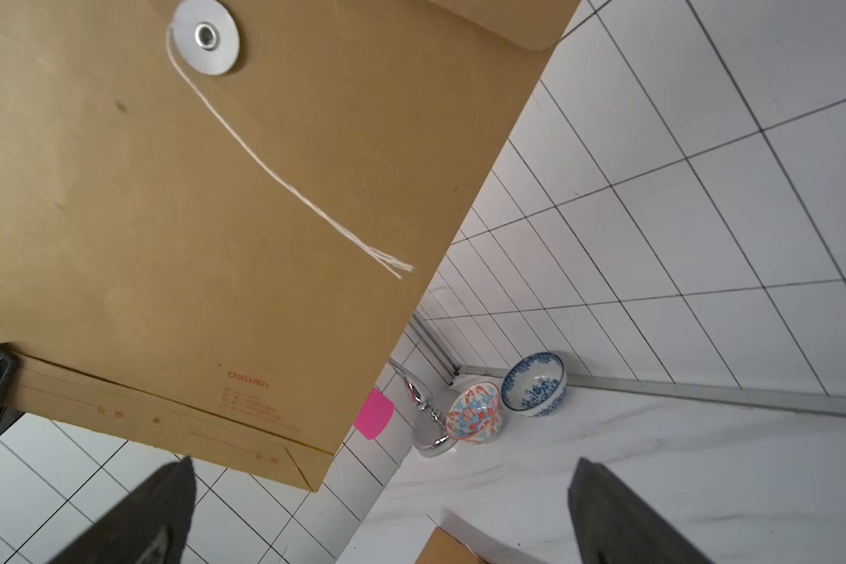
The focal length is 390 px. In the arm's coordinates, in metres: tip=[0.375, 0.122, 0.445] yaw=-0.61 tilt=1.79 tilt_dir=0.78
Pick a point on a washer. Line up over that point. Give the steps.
Washer: pixel (206, 34)
Where the gripper would land: below the image
Offset right in the image: about 0.019 m
Offset up in the image: about 0.083 m
Image right, in the arm's axes = (cos(yaw), sin(yaw)) = (cos(-0.61), sin(-0.61)) = (0.820, -0.573)
Image up, in the arm's axes = (-sin(yaw), cos(yaw)) = (0.573, 0.820)
Move = offset right * image right + offset up * image up = 0.019 * (0.820, -0.573) + 0.083 * (0.573, 0.820) = (0.063, 0.057) m
Goal = tip + move = (0.375, 0.122) + (0.063, 0.057) = (0.438, 0.179) m
Distance to move = sqrt(0.063^2 + 0.057^2) = 0.085 m
Lined up before moving (within 0.02 m)? 0.085 >= 0.02, so no
